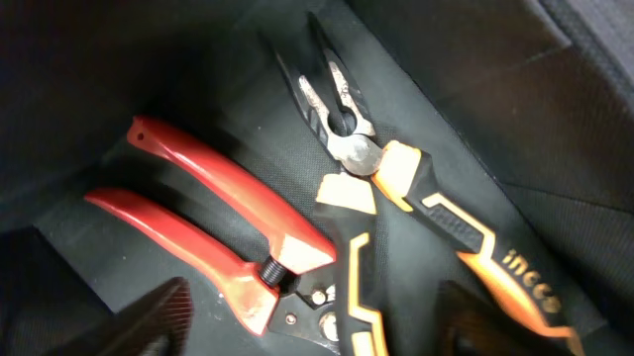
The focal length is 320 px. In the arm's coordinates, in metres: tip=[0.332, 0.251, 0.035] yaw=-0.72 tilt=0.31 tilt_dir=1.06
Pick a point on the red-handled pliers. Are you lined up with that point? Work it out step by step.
Red-handled pliers: at (295, 314)
Where the gripper would land: (318, 259)
Gap right in the image ≈ -0.009 m
Gap up in the image ≈ -0.024 m
Image right, in the arm's axes = (cos(yaw), sin(yaw)) = (cos(-0.72), sin(-0.72)) = (0.752, -0.659)
Image up, in the arm's axes = (-sin(yaw), cos(yaw)) = (0.659, 0.752)
Move = gap right × image right + gap up × image up = -0.009 × (0.752, -0.659) + (-0.024) × (0.659, 0.752) = (-0.023, -0.012) m
Target = tip + move = (0.332, 0.251) + (-0.023, -0.012) = (0.309, 0.239) m
Distance to move = √((-0.023)² + (-0.012)²) = 0.026 m
Lined up (within 0.02 m)? 0.026 ≥ 0.02, so no
